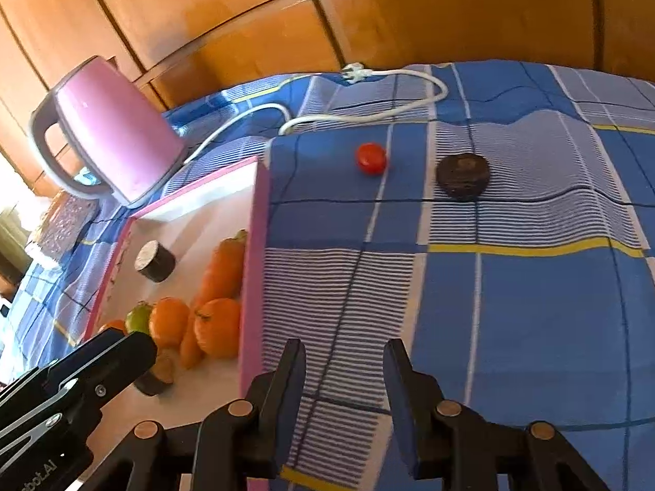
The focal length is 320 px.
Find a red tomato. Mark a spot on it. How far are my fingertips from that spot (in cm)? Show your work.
Where the fingertips would meet: at (345, 350), depth ≈ 12.9 cm
Red tomato: at (371, 158), depth ≈ 25.4 cm
Forward = object depth - fingertip depth = 25.4 - 12.9 = 12.5 cm
Right of the fingertips ≈ 2.3 cm
Down from the fingertips ≈ -12.3 cm
Distance = √(forward² + right² + down²) = √(12.5² + 2.3² + (-12.3)²) = 17.7 cm
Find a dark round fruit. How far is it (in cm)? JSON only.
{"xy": [463, 176], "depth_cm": 20.9}
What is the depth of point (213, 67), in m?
0.435
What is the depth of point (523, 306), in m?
0.157
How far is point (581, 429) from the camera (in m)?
0.104
